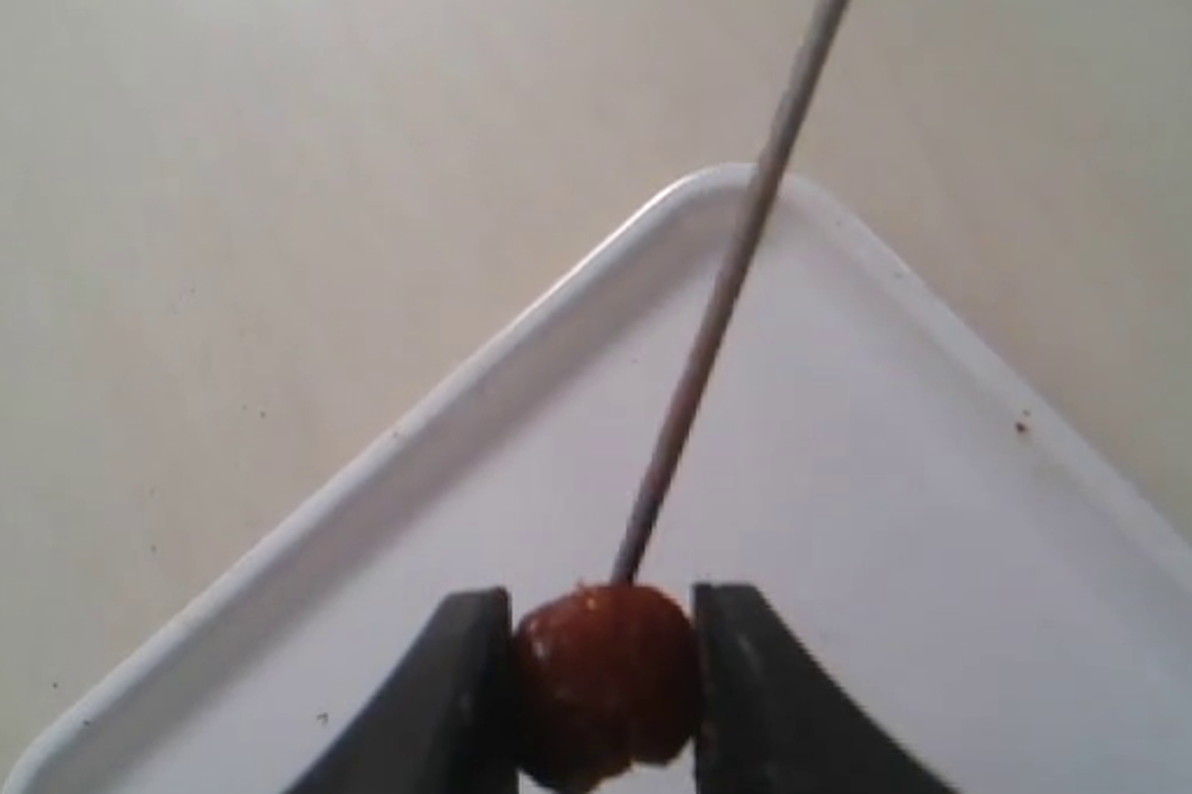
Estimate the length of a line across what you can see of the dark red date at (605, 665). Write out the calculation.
Real size ~ 1.8 cm
Opposite edges: (600, 589), (613, 774)
Size in pixels = sqrt((613 - 600)**2 + (774 - 589)**2) = 185 px
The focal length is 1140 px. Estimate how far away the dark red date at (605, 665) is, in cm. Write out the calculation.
Distance from the camera = focal length * real size / size in pixels = 1140 * 1.8 / 185 = 11.1 cm
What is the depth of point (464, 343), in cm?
28.2
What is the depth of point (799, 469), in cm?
25.9
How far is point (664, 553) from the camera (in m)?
0.262
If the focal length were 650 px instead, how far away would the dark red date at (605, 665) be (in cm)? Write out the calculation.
Distance from the camera = focal length * real size / size in pixels = 650 * 1.8 / 185 = 6.3 cm
